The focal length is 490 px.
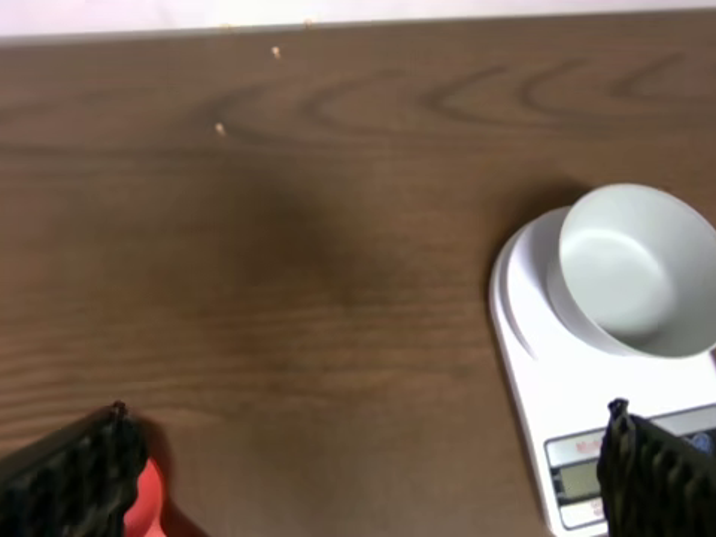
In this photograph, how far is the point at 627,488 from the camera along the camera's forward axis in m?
0.085

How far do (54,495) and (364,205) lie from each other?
13.20 inches

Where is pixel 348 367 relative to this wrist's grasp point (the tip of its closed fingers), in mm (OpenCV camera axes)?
(-9, 36, 246)

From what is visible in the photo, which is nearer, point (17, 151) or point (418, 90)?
point (17, 151)

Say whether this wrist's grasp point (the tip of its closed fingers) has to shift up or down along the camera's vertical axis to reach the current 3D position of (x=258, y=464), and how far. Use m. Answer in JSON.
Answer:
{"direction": "down", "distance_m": 0.092}

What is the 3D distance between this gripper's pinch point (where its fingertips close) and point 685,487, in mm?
53

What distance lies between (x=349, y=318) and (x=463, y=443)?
117 mm

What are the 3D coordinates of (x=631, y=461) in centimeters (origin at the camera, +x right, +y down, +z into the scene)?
(4.9, 3.4, 8.4)

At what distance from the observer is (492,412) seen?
0.338 meters

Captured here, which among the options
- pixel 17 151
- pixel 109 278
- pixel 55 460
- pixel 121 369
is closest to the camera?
pixel 55 460

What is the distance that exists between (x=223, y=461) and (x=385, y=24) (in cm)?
41.4

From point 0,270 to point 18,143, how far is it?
109mm

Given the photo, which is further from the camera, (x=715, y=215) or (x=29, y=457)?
(x=715, y=215)

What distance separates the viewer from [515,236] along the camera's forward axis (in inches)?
14.19

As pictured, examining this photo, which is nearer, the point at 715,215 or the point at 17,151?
the point at 17,151

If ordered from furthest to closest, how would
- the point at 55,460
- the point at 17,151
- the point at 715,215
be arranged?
the point at 715,215, the point at 17,151, the point at 55,460

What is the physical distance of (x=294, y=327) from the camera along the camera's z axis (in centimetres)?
34.9

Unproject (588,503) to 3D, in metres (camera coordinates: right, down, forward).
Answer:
(0.148, 0.151, 0.304)

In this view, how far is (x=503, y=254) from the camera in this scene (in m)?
0.361

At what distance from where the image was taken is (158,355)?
1.095ft

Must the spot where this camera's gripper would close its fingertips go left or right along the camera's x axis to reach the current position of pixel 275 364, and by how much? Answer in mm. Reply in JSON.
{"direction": "left", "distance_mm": 59}

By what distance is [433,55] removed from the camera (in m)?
0.464

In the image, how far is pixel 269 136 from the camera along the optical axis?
411 mm

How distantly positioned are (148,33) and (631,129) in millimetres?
459

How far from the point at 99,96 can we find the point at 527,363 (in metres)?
0.403

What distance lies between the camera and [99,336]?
13.20 inches

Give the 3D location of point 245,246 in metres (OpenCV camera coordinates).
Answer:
(-0.085, -0.016, 0.370)
